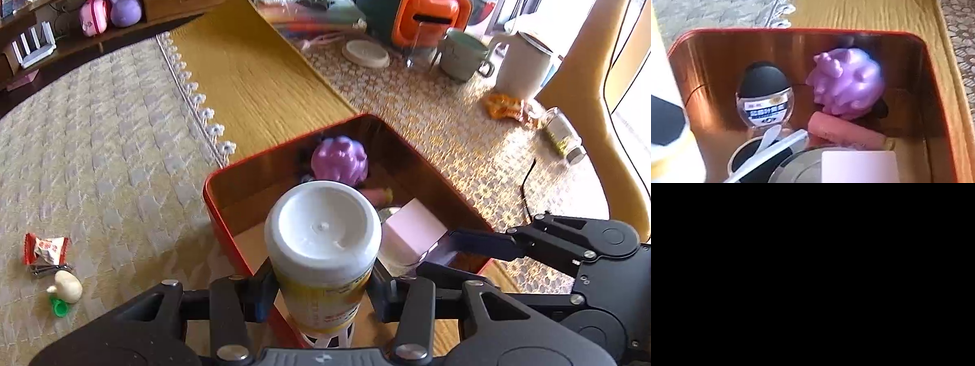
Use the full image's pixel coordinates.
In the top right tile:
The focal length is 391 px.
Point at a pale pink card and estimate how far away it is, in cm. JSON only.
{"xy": [859, 172], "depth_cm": 20.5}
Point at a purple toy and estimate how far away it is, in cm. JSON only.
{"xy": [846, 83], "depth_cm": 25.2}
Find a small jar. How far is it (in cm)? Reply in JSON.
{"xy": [764, 98], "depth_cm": 25.6}
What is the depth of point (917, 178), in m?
0.25
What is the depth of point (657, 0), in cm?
46.7
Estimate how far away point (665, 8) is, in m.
0.45
